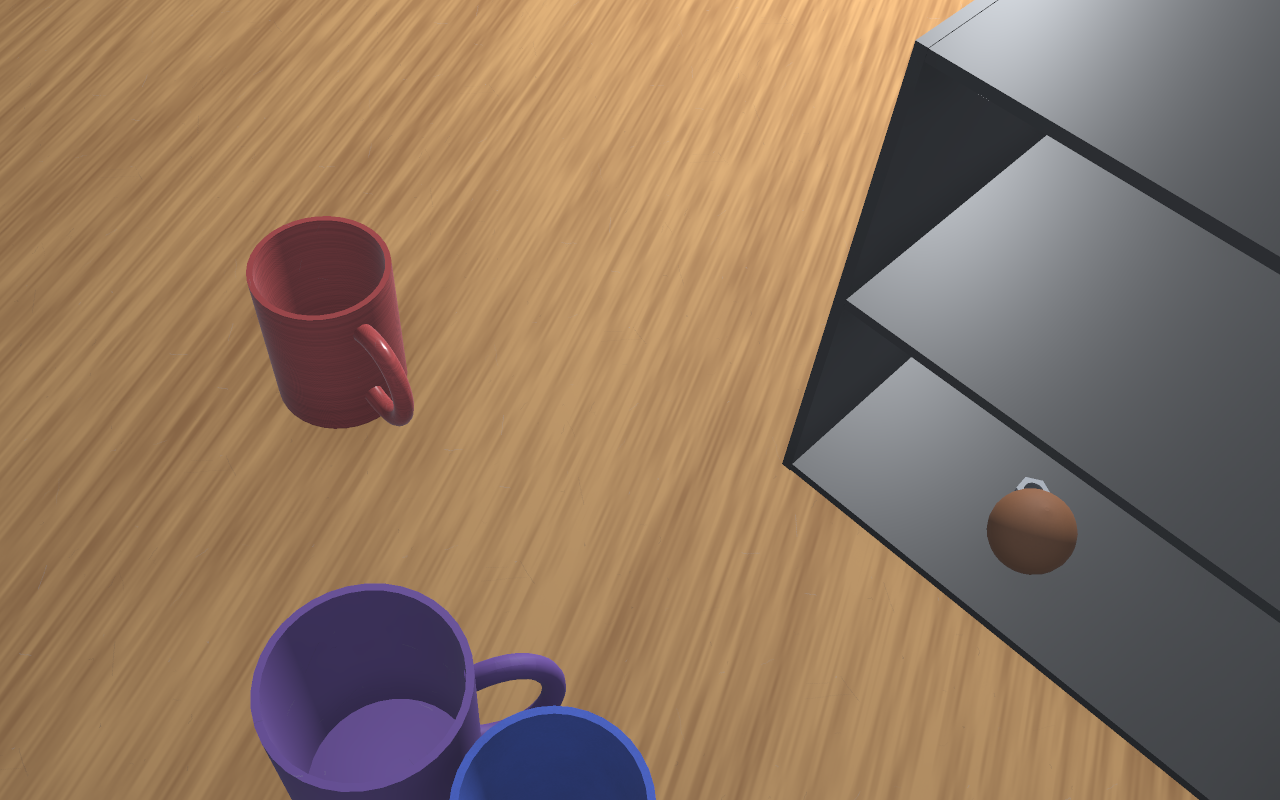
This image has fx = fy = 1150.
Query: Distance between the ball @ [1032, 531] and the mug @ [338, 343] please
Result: Approximately 34.7 centimetres
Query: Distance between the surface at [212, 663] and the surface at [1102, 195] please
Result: Approximately 47.7 centimetres
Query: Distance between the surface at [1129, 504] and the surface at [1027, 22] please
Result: Approximately 18.9 centimetres
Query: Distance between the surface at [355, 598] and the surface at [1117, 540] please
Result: Approximately 39.1 centimetres
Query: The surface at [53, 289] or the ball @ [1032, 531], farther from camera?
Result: The surface at [53, 289]
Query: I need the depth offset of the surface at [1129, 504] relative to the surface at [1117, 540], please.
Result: Approximately -14.5 centimetres
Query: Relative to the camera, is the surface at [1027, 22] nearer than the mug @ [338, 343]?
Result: Yep
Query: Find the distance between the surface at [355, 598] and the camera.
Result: Approximately 43.8 centimetres
